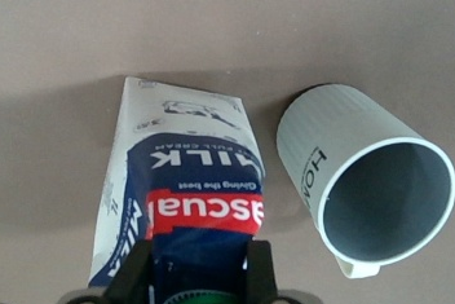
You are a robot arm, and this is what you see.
* **the cup at (405, 202) z-depth:** 318 millimetres
* **width across the cup at (405, 202):** 75 millimetres
* **the cup at (405, 202) span:** 118 millimetres
